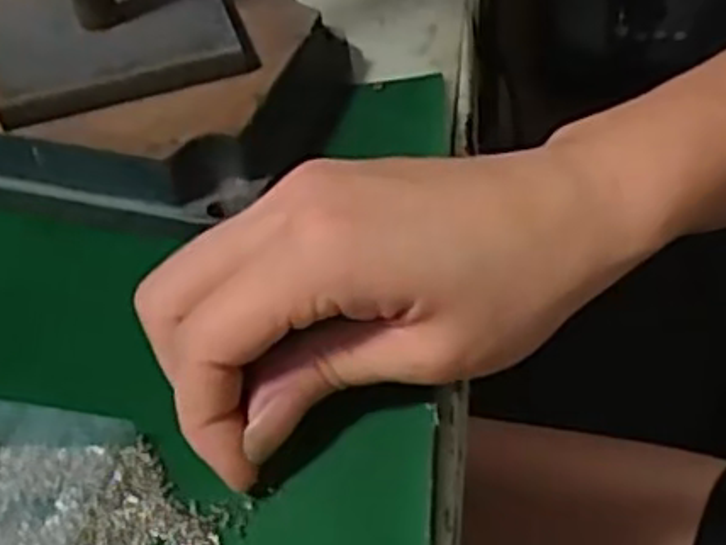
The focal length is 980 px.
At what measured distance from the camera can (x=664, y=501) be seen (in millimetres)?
428

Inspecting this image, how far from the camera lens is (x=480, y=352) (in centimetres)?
25.0

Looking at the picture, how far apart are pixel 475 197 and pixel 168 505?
0.114 metres

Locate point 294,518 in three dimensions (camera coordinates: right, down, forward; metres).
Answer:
(-0.017, 0.063, 0.263)

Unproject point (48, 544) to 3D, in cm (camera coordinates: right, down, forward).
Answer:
(-7.9, 6.9, 26.7)

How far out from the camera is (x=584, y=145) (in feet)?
0.888

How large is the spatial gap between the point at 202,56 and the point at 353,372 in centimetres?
13.2

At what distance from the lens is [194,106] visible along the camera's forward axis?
330mm

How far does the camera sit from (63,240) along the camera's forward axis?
340 millimetres

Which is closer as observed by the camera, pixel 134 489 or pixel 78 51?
pixel 134 489

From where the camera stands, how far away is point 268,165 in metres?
0.346

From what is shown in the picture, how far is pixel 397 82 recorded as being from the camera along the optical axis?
37.8 cm

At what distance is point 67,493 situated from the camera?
0.275 m

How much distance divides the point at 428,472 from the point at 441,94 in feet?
0.522

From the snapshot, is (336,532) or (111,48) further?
(111,48)

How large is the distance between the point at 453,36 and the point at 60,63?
0.494 feet

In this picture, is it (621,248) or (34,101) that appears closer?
(621,248)

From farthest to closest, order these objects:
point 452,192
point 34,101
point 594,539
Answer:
1. point 594,539
2. point 34,101
3. point 452,192

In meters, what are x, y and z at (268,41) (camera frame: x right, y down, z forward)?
(-0.033, -0.082, 0.351)

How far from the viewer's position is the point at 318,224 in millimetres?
242

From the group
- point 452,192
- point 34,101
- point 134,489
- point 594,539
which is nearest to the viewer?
point 452,192

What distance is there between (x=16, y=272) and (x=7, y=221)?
0.072 feet

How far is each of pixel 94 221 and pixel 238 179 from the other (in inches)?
1.95
